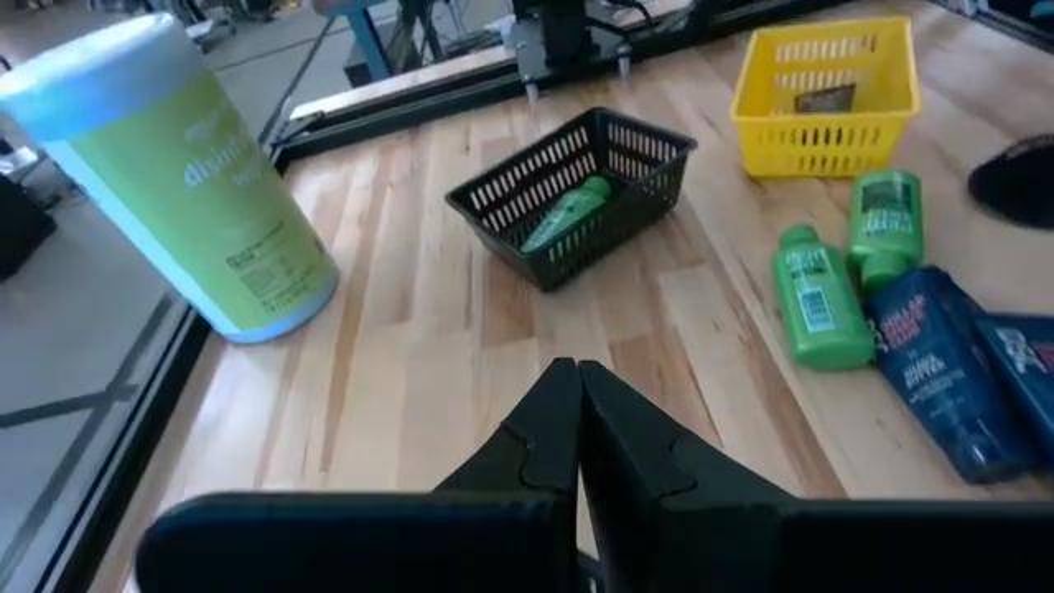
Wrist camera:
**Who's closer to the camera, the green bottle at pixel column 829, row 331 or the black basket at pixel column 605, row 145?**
green bottle

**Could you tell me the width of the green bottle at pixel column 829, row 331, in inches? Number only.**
1.5

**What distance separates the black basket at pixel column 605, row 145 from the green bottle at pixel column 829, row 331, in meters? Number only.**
0.245

